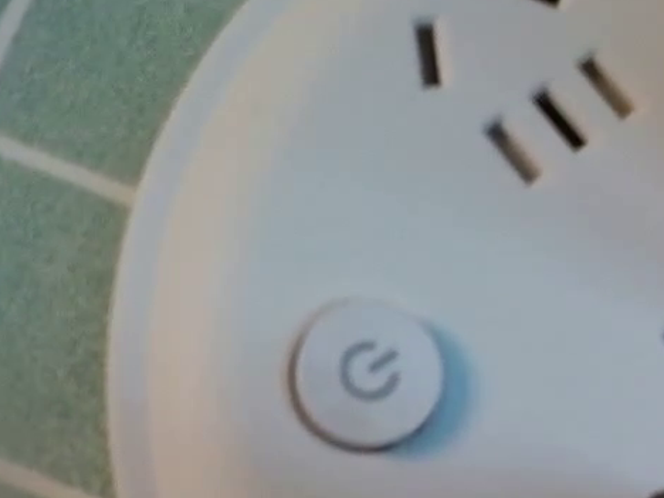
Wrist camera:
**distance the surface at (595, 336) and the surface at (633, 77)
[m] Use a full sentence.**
The direct distance between the surface at (595, 336) and the surface at (633, 77) works out to 0.028 meters.

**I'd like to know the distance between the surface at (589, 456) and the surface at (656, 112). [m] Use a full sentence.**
The Euclidean distance from the surface at (589, 456) to the surface at (656, 112) measures 0.037 meters.

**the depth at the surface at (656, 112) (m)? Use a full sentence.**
The surface at (656, 112) lies at roughly 0.137 meters from the camera.

